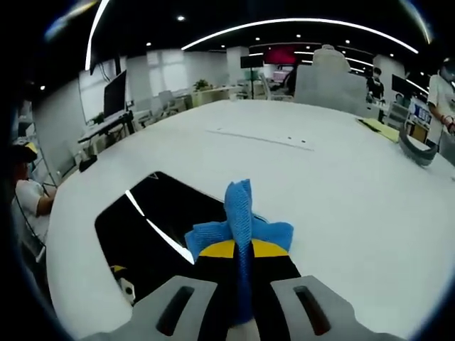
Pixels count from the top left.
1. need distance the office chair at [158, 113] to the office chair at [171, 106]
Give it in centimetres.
56.3 centimetres
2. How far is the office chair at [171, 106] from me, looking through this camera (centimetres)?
363.5 centimetres
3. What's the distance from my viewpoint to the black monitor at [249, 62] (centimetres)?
300.0 centimetres
